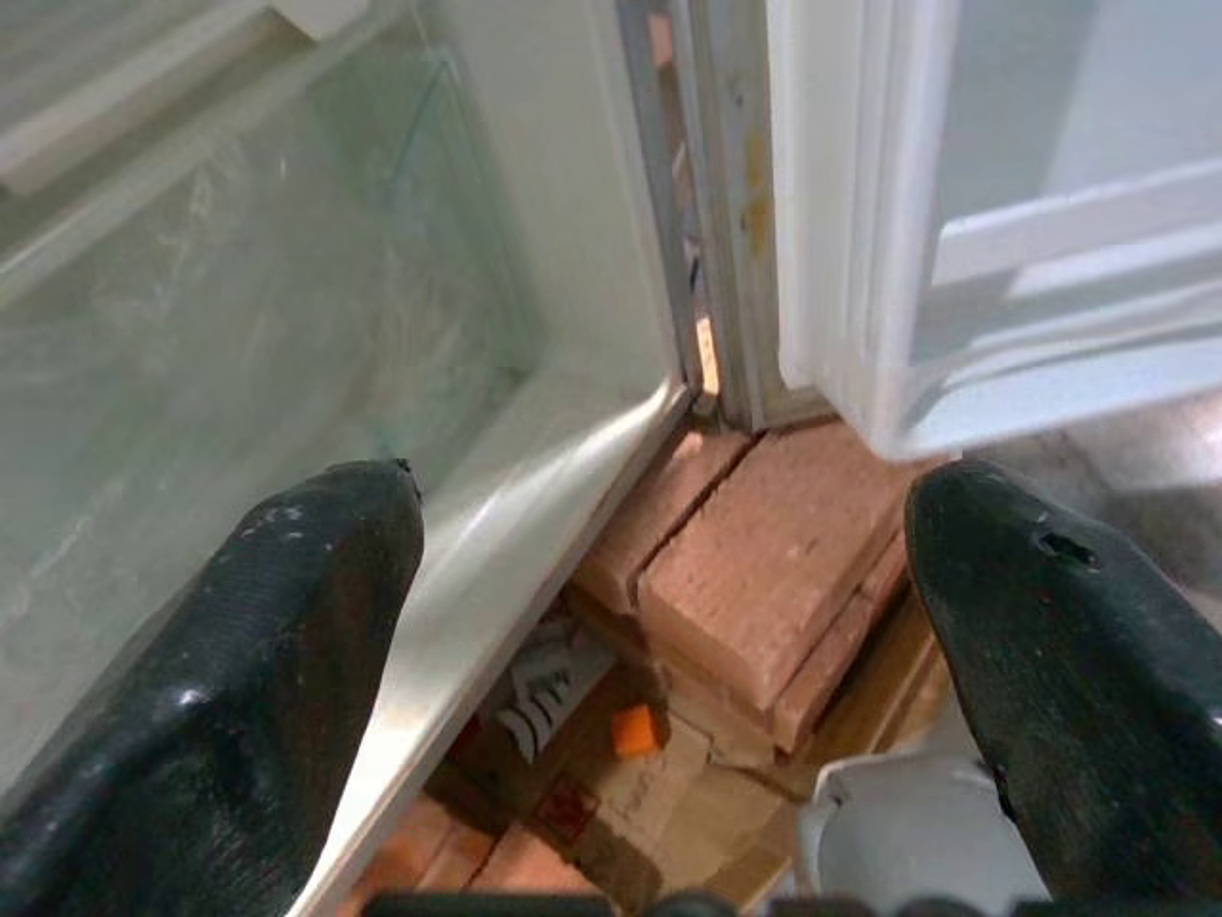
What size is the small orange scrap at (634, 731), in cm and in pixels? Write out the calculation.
True size ~ 3.4 cm
Edges: (627, 708), (642, 754)
Size in pixels = sqrt((642 - 627)**2 + (754 - 708)**2) = 48 px
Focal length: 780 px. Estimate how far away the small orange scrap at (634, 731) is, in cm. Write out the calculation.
Depth = focal length * true size / size in pixels = 780 * 3.4 / 48 = 55.2 cm
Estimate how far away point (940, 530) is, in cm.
9.1
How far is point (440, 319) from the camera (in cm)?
41.9
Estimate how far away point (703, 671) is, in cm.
49.3
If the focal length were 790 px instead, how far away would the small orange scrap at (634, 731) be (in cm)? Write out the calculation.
Depth = focal length * true size / size in pixels = 790 * 3.4 / 48 = 56.0 cm
